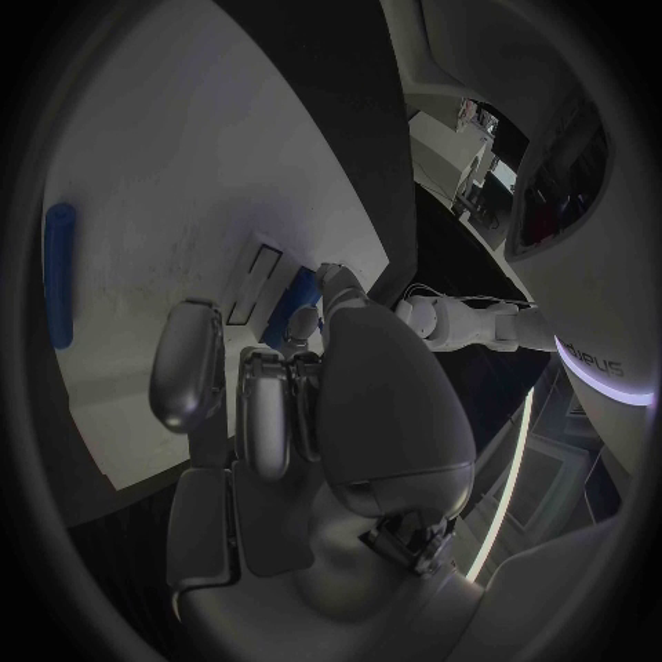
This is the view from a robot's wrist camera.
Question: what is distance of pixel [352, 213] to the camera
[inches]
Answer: I'd say 7 inches.

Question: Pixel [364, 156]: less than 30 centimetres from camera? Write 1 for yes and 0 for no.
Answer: 1

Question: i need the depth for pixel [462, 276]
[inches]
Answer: Roughly 40 inches from the viewpoint.

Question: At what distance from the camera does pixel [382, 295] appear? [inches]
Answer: Around 18 inches.

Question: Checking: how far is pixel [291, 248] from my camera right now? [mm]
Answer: 142 millimetres, roughly.

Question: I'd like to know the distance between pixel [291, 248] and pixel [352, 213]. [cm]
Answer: Close to 7 centimetres.

